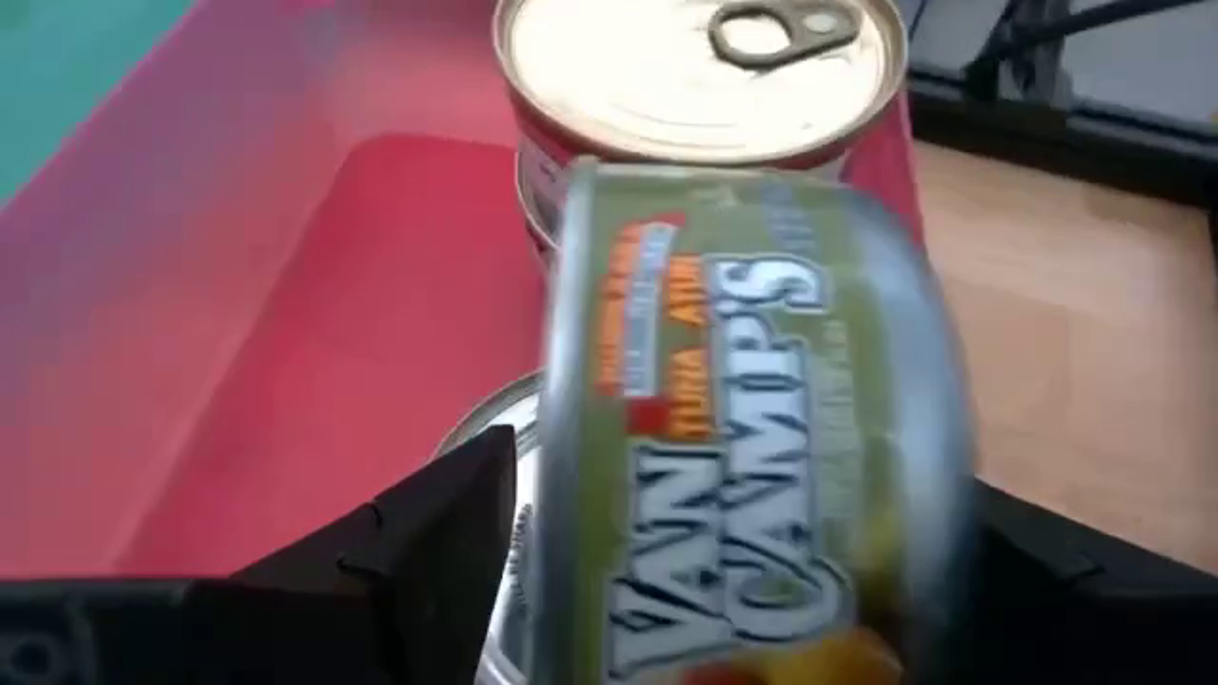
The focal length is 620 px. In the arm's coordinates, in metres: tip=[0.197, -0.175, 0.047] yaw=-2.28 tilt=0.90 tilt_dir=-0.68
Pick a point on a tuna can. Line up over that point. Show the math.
Tuna can: pixel (750, 419)
Going straight down, the gripper lands at: (672, 449)
Offset right in the image: about 0.005 m
Offset up in the image: about -0.014 m (measured parallel to the ground, though from here the point appears above the landing spot)
Image right, in the arm's axes = (cos(yaw), sin(yaw)) = (cos(-2.28), sin(-2.28)) = (-0.651, -0.759)
Image up, in the arm's axes = (-sin(yaw), cos(yaw)) = (0.759, -0.651)
Move = offset right * image right + offset up * image up = 0.005 * (-0.651, -0.759) + (-0.014) * (0.759, -0.651) = (-0.014, 0.005) m
New position = tip + move = (0.197, -0.175) + (-0.014, 0.005) = (0.183, -0.170) m
Distance to move = sqrt((-0.014)^2 + 0.005^2) = 0.015 m
Lined up before moving (within 0.02 m)? 0.015 < 0.02, so yes
